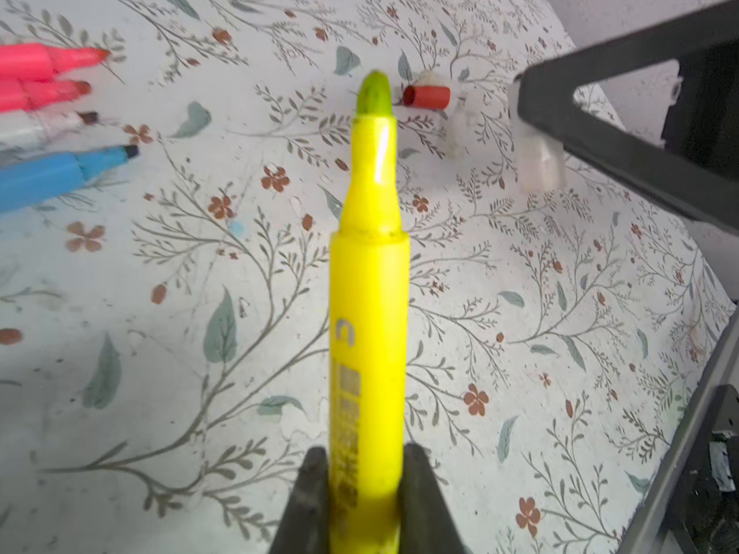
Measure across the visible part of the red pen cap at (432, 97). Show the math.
Actual size ~ 3.9 cm
Opposite edges: (403, 96), (450, 99)
Size in pixels = sqrt((450 - 403)**2 + (99 - 96)**2) = 47 px
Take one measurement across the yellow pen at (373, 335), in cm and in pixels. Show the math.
Actual size ~ 1.4 cm
Opposite edges: (329, 335), (406, 336)
Size in pixels = sqrt((406 - 329)**2 + (336 - 335)**2) = 77 px
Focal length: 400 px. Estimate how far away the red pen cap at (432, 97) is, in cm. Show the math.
Distance = focal length * actual size / size in pixels = 400 * 3.9 / 47 = 33.2 cm
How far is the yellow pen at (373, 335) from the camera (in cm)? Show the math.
Distance = focal length * actual size / size in pixels = 400 * 1.4 / 77 = 7.3 cm
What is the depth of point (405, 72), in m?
0.330
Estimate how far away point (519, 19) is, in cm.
50.4
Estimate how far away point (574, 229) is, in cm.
37.6
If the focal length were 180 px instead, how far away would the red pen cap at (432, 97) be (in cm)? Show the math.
Distance = focal length * actual size / size in pixels = 180 * 3.9 / 47 = 14.9 cm
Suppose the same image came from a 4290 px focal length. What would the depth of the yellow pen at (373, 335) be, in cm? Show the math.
Distance = focal length * actual size / size in pixels = 4290 * 1.4 / 77 = 78.0 cm
